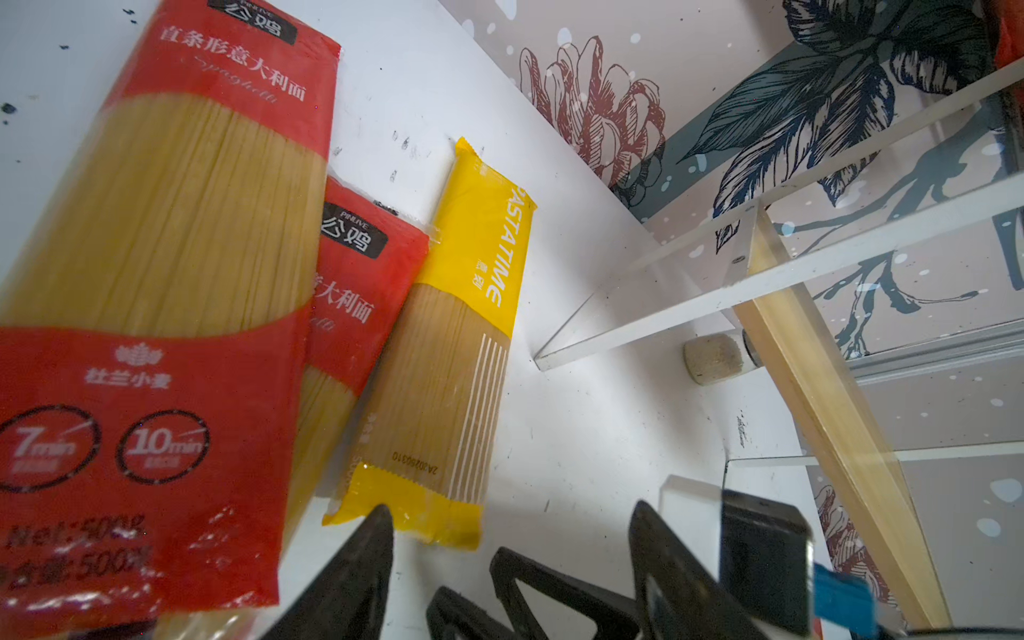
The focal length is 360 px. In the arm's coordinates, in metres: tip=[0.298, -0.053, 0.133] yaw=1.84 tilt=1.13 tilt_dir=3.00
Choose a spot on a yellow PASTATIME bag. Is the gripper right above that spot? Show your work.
Yellow PASTATIME bag: at (424, 438)
Spot straight below the gripper: (381, 524)
Offset right in the picture ≈ 0.025 m
Offset up in the picture ≈ 0.038 m
Picture right, in the arm's axes = (cos(yaw), sin(yaw)) = (cos(1.84), sin(1.84)) = (-0.266, 0.964)
Picture up, in the arm's axes = (-sin(yaw), cos(yaw)) = (-0.964, -0.266)
Move = offset right · picture right + offset up · picture up = 0.025 · (-0.266, 0.964) + 0.038 · (-0.964, -0.266) = (-0.043, 0.014) m
New position = tip + move = (0.298, -0.053) + (-0.043, 0.014) = (0.255, -0.039) m
Distance to move = √((-0.043)² + 0.014²) = 0.045 m
Lined up (within 0.02 m)? 0.045 ≥ 0.02, so no
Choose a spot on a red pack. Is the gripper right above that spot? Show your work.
Red pack: at (375, 249)
Spot straight below the gripper: (381, 524)
Offset right in the picture ≈ -0.021 m
Offset up in the picture ≈ 0.128 m
Picture right, in the arm's axes = (cos(yaw), sin(yaw)) = (cos(1.84), sin(1.84)) = (-0.266, 0.964)
Picture up, in the arm's axes = (-sin(yaw), cos(yaw)) = (-0.964, -0.266)
Move = offset right · picture right + offset up · picture up = -0.021 · (-0.266, 0.964) + 0.128 · (-0.964, -0.266) = (-0.118, -0.054) m
New position = tip + move = (0.298, -0.053) + (-0.118, -0.054) = (0.180, -0.107) m
Distance to move = √((-0.118)² + (-0.054)²) = 0.130 m
Lined up (within 0.02 m)? 0.130 ≥ 0.02, so no
